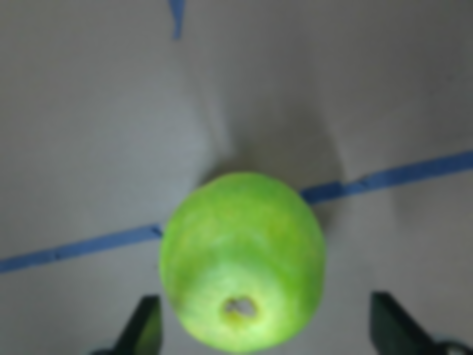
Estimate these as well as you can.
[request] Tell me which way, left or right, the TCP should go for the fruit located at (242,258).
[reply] left
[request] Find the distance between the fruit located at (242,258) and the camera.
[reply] approximately 13.4 centimeters
